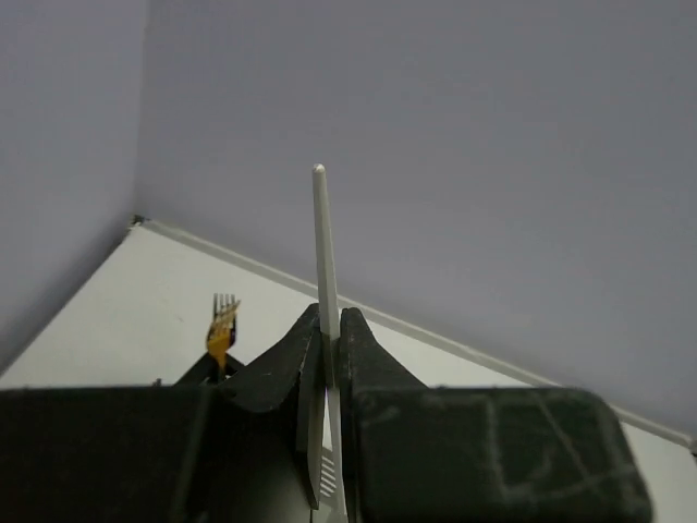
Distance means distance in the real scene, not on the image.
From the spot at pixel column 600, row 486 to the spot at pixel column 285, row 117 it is 56 centimetres.
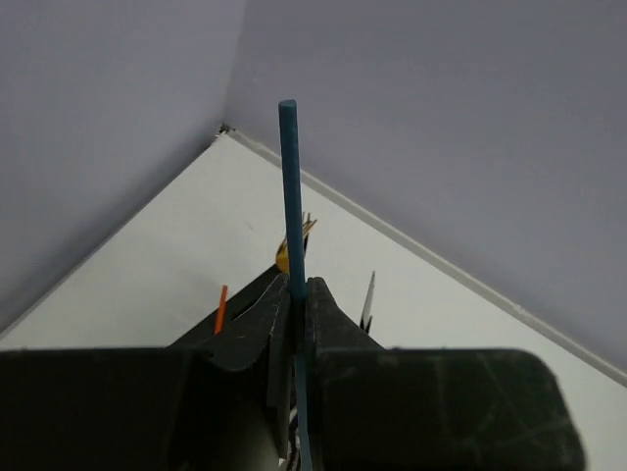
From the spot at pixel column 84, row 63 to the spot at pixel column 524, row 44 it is 43 centimetres.
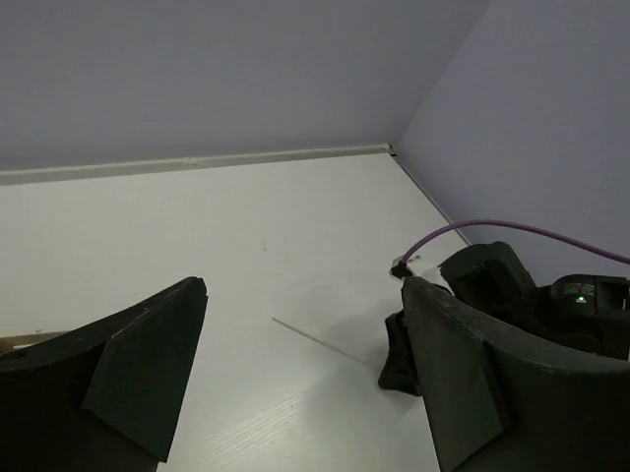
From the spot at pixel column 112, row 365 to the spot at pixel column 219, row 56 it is 58 centimetres.
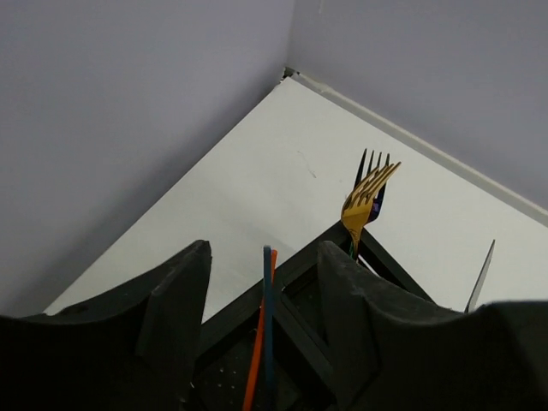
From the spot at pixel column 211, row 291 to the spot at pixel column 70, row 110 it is 21 centimetres.
